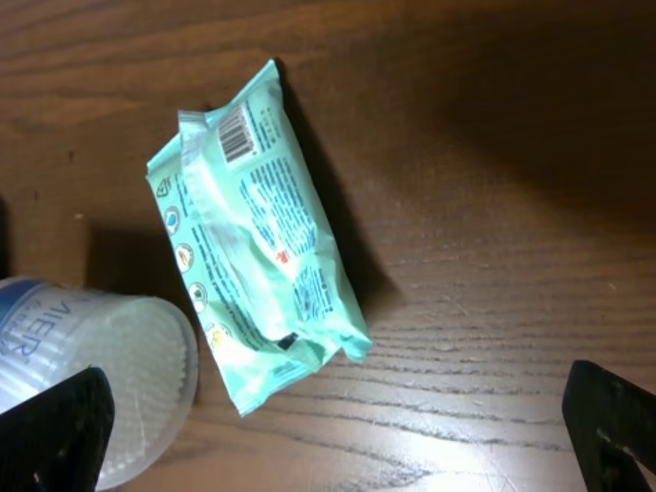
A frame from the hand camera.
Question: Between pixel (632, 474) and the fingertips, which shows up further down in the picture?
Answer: Pixel (632, 474)

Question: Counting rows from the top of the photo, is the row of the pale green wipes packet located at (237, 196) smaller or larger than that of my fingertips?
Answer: Smaller

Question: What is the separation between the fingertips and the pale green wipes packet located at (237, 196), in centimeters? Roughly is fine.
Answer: Around 11 centimeters

